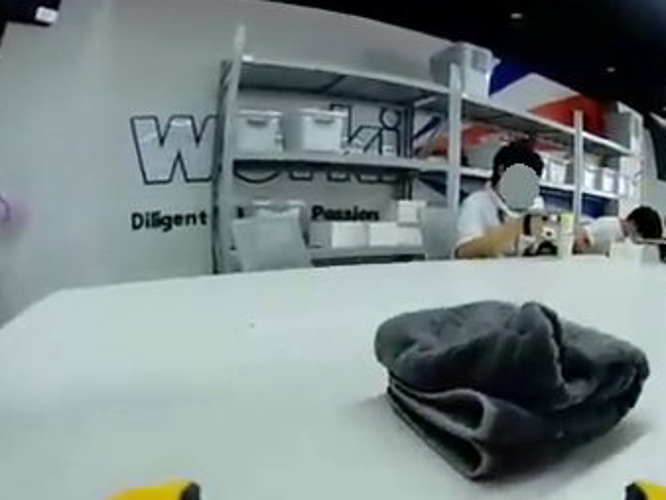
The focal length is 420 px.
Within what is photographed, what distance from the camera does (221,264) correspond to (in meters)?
2.515

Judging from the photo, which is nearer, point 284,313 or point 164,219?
point 284,313

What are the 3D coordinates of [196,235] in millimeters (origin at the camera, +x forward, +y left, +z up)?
(2547, 874, 109)

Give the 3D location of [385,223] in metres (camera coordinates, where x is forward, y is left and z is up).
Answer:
(2.662, -0.331, 0.171)

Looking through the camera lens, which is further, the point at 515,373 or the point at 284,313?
the point at 284,313

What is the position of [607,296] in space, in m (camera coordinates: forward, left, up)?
(0.781, -0.609, -0.093)

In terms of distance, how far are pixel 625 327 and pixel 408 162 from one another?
228.6 cm

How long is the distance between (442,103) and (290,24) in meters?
1.311

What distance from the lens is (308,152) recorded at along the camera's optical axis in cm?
237.7

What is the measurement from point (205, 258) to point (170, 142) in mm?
772

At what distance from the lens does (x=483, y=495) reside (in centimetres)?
20.7

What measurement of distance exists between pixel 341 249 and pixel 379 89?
119.1cm

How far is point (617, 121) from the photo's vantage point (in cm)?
397.9

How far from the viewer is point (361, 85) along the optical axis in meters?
2.733

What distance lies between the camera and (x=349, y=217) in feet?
9.834

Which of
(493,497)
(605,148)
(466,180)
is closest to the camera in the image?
(493,497)

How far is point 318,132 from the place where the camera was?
7.892ft

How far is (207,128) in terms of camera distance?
8.369 feet

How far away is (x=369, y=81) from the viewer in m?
2.675

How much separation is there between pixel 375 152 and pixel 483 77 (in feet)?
3.426

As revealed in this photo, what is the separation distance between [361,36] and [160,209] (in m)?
1.971

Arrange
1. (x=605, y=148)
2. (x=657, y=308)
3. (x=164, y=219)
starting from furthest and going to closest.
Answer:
(x=605, y=148), (x=164, y=219), (x=657, y=308)

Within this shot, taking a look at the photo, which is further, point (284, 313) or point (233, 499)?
point (284, 313)
